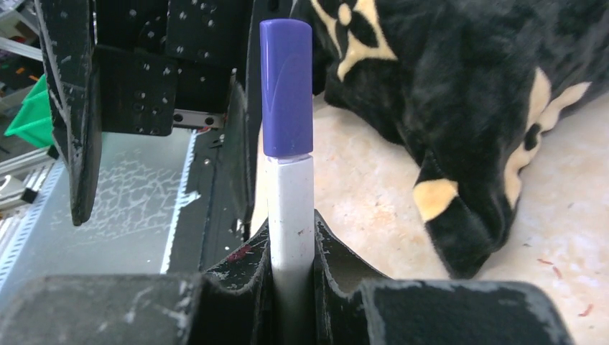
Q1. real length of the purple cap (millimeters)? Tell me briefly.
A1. Roughly 30 millimeters.

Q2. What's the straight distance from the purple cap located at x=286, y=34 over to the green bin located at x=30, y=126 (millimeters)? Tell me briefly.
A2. Straight line: 864 millimeters.

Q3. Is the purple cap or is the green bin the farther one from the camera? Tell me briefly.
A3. The green bin, I'd say.

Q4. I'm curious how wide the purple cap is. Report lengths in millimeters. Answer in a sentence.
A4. That'd be about 11 millimeters.

